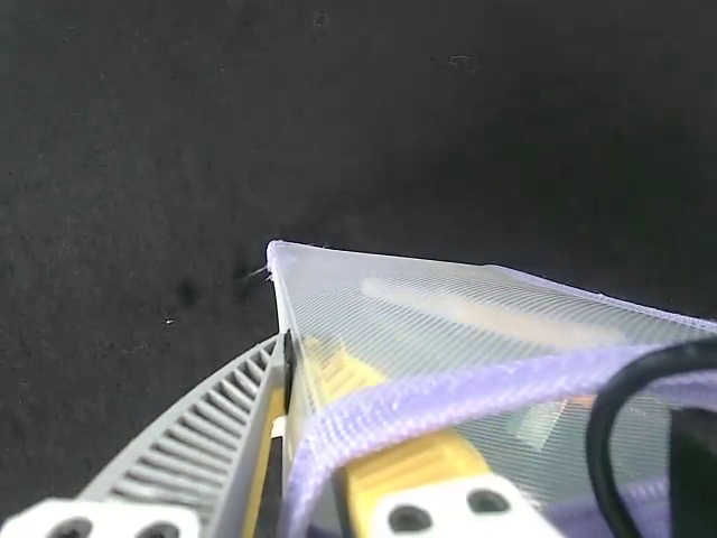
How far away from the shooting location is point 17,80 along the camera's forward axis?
30.9 cm

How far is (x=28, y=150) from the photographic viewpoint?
0.30 metres

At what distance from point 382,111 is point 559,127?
103 mm

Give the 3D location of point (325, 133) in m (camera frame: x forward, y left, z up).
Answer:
(0.299, 0.019, 0.080)

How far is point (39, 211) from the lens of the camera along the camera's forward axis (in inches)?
11.91

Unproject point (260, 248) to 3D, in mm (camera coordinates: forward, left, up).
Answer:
(298, 57, 13)

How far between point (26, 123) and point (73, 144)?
0.109ft

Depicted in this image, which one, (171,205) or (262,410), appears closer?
(262,410)

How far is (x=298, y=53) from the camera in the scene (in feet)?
0.99

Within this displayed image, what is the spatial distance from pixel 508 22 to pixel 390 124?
9.3 cm

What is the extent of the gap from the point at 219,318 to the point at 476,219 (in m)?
0.16

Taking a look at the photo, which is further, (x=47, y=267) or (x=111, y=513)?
(x=47, y=267)

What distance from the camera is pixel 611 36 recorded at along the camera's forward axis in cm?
30.0

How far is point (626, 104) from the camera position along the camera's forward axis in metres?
0.30

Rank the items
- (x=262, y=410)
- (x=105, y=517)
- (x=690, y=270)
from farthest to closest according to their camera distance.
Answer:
(x=690, y=270) > (x=262, y=410) > (x=105, y=517)

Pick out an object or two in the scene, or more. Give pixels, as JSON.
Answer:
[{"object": "pouch", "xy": [472, 325]}]

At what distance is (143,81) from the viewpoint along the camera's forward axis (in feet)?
1.00

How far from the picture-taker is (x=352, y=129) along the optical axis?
0.981 feet
